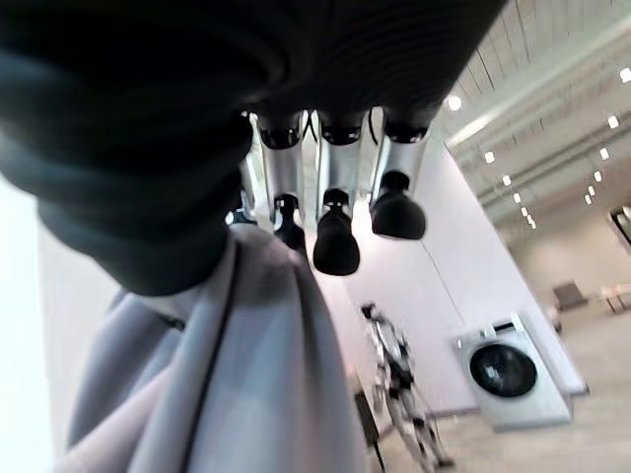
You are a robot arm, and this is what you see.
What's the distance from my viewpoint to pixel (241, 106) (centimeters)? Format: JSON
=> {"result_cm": 9}
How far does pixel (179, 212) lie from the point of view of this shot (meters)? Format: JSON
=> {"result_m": 0.11}
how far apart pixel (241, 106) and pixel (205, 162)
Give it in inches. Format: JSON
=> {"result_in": 1}
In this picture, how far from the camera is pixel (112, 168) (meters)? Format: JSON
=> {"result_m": 0.08}
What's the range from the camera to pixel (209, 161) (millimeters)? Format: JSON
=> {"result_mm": 115}
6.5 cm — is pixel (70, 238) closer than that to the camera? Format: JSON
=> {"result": false}
